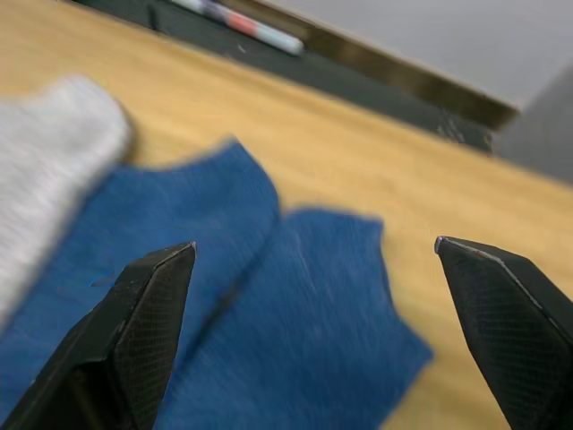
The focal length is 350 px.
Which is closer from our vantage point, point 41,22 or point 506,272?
point 506,272

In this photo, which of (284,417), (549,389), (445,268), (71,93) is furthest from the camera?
(71,93)

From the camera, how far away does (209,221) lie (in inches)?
6.84

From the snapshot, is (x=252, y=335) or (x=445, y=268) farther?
(x=252, y=335)

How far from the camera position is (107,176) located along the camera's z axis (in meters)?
0.18

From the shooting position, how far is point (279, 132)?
20.4 cm

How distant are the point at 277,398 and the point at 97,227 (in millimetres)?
116

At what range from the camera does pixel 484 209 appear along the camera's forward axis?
0.20m

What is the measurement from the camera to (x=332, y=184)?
0.19 metres

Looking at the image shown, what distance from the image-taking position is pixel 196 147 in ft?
0.65

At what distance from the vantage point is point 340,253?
173mm

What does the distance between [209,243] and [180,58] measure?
0.418ft

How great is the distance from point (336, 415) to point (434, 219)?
110 mm

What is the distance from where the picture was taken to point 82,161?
18.5 cm

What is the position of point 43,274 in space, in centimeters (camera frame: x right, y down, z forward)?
(-11.5, 3.0, 16.3)

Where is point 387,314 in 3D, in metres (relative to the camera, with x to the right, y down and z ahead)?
(0.046, 0.049, 0.165)

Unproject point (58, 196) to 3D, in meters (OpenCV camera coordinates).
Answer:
(-0.117, -0.007, 0.176)

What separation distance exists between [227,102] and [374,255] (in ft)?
0.40

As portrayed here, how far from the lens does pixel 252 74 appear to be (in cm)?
22.1

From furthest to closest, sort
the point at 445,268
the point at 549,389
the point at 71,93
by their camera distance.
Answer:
the point at 71,93
the point at 445,268
the point at 549,389

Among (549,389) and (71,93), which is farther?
(71,93)

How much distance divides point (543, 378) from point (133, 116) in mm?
213

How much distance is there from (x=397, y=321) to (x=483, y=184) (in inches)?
3.90
